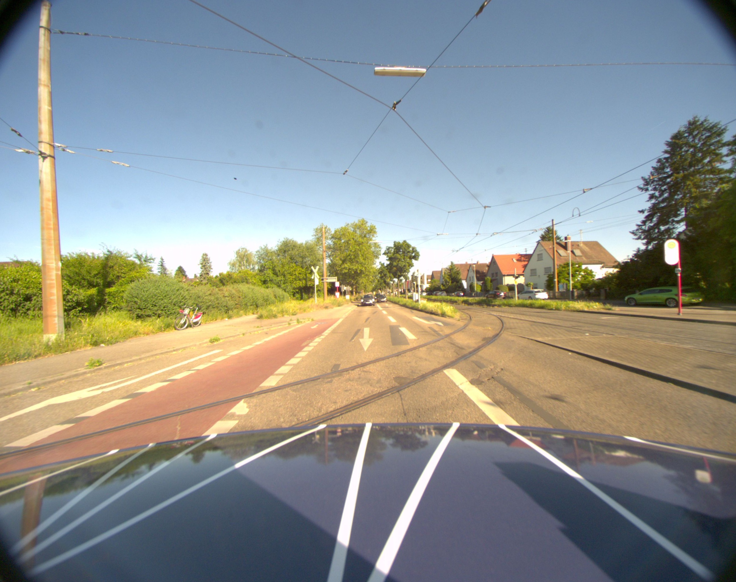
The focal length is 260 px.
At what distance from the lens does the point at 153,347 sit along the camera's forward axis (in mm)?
8631

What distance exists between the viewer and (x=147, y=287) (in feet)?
40.2

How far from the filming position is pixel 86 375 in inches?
226

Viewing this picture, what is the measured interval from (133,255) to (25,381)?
14.8 metres

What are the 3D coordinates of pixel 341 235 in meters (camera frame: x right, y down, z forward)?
(-6.20, -12.74, 56.71)

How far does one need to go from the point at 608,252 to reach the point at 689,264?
103 ft

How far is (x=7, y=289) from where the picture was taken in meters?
9.43

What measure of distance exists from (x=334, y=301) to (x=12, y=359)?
23430mm

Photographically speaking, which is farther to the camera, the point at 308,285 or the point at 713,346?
the point at 308,285

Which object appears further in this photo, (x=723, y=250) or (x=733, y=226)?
(x=723, y=250)

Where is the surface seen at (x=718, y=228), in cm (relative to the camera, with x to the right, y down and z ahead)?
(2631, -495, 1946)

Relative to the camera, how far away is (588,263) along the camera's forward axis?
4283 centimetres

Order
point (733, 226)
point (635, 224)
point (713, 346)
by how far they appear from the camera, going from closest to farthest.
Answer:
point (713, 346) < point (733, 226) < point (635, 224)

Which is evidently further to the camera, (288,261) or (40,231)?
(288,261)

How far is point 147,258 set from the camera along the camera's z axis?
57.0ft

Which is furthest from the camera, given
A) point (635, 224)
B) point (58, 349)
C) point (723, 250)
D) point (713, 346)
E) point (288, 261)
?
point (635, 224)

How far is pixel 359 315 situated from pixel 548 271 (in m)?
41.0

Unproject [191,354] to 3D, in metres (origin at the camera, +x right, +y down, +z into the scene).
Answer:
(-5.61, 1.91, 8.14)

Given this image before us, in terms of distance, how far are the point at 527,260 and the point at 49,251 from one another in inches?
2785

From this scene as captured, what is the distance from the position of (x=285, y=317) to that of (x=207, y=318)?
191 inches

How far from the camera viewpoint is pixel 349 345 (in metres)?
8.35

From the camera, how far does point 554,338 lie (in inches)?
321

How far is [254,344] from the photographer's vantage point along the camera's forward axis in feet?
31.4
